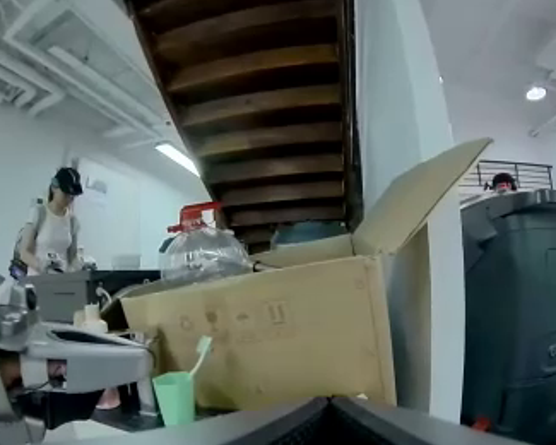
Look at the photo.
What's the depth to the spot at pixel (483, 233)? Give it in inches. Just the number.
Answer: 25.0
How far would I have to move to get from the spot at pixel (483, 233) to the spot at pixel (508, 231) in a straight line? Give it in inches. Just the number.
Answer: 3.2
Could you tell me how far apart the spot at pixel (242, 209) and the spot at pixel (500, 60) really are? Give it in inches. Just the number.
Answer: 156.6
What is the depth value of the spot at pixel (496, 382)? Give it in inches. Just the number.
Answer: 19.7
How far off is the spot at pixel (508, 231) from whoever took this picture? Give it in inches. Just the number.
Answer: 22.2
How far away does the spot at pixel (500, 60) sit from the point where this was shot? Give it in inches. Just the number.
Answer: 100.7
